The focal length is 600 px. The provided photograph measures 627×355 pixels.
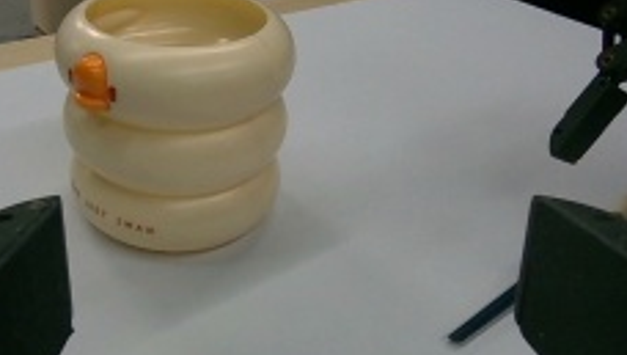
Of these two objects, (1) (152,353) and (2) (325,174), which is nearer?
(1) (152,353)

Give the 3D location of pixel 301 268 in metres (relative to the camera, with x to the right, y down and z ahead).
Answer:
(-0.006, 0.042, 0.280)

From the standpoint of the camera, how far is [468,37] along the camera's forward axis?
566mm

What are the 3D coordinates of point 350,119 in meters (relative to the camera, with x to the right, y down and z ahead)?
(0.024, -0.039, 0.406)

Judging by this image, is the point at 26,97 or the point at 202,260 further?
the point at 26,97

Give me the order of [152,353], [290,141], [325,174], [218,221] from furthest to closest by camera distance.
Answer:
[290,141] > [325,174] > [218,221] > [152,353]

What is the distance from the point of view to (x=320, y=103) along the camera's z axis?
1.379 ft

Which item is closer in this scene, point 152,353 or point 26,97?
point 152,353

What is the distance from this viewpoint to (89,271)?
25.8cm

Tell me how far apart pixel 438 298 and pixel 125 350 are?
140 mm

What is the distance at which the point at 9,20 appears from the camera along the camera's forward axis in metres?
2.128

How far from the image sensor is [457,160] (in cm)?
37.9

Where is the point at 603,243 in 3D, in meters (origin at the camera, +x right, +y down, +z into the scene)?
(0.040, 0.009, 0.087)

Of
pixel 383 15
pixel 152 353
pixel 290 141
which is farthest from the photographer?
pixel 383 15

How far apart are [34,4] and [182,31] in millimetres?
2098

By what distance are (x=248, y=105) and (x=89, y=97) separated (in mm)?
63

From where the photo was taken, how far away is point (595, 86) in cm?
28.6

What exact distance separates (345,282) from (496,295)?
0.231 ft

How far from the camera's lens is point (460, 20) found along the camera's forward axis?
0.597 metres

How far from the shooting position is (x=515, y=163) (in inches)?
15.19

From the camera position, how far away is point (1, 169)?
309 millimetres

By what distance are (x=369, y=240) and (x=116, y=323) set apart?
13.0cm
